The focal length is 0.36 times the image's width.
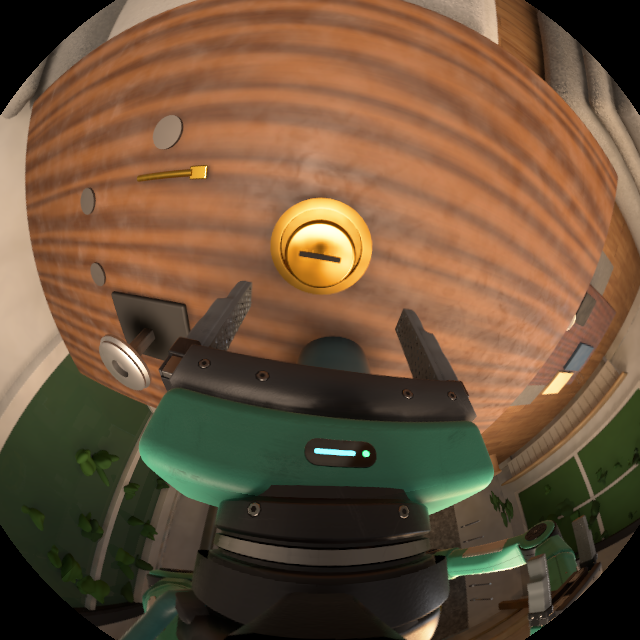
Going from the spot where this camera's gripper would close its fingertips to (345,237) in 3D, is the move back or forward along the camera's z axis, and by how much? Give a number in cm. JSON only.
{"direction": "forward", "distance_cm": 5.5}

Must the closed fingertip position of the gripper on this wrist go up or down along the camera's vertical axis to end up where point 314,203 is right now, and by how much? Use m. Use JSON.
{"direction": "up", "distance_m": 0.117}

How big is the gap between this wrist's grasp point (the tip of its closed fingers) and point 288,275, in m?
0.127

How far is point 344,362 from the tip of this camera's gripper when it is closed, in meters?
0.138

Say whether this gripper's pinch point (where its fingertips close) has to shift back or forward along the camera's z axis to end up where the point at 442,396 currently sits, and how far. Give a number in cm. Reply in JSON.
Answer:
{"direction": "back", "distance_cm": 9.0}

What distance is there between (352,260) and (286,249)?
0.230ft

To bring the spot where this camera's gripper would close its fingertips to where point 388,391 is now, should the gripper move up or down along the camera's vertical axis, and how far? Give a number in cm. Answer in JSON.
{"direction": "down", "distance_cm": 3.5}

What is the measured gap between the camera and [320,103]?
0.552 feet

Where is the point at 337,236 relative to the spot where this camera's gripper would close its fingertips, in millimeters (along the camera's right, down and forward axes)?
(12, -74, 55)

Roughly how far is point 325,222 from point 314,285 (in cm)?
7.1

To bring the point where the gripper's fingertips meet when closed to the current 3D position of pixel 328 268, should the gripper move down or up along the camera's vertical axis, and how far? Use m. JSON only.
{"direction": "up", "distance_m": 0.045}

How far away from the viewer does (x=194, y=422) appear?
0.166 feet

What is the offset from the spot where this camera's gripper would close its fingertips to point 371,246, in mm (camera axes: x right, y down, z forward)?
(55, -76, 88)

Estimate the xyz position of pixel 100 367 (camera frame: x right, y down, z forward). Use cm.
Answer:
(-63.8, 13.8, 43.7)

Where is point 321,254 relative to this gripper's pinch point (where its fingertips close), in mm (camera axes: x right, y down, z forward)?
(-4, -58, 65)

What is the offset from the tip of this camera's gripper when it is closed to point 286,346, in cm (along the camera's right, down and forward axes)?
(-5.7, 5.1, 18.5)

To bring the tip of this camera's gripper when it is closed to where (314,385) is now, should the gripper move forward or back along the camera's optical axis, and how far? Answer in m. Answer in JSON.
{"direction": "back", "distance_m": 0.093}

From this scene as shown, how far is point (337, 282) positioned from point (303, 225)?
72 mm

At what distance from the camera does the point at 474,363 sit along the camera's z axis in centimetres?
36.2

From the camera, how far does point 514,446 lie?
2580 millimetres
